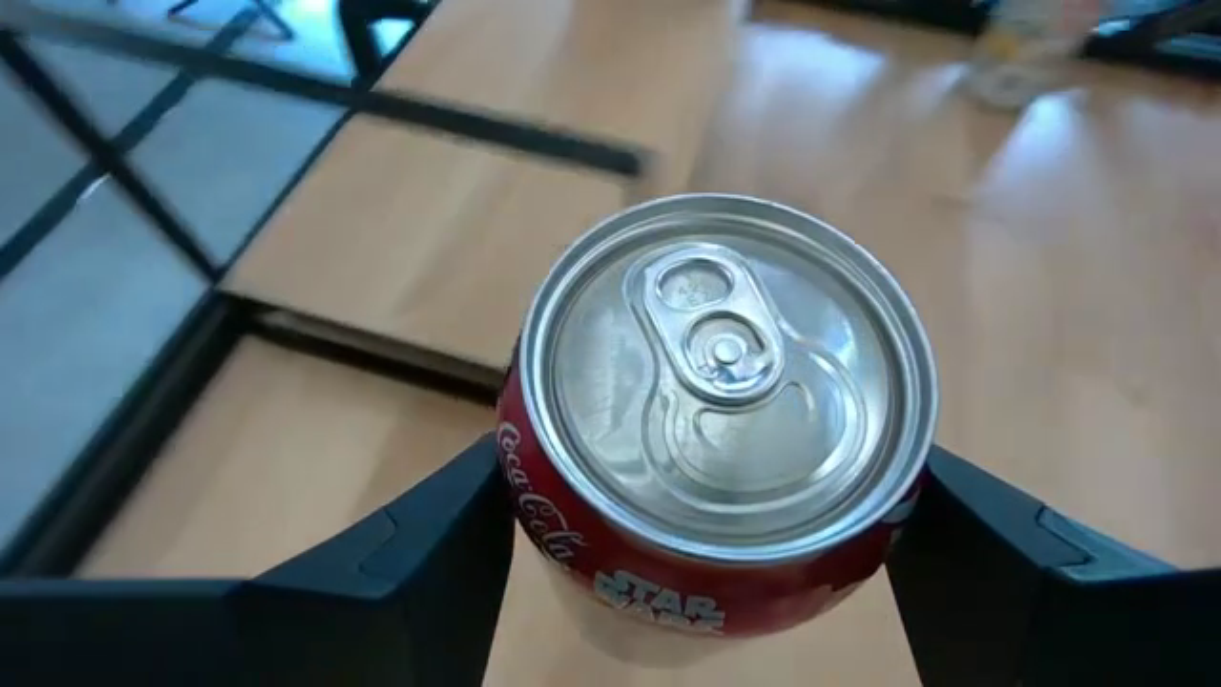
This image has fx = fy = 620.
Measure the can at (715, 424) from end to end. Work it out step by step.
Actual size ≈ 6.0 cm
Edges: (650, 620), (788, 208)
Apparent size = √((788 − 650)² + (620 − 208)²) = 434 px
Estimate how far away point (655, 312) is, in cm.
8.2
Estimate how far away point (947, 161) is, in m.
0.414
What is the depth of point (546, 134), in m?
0.154
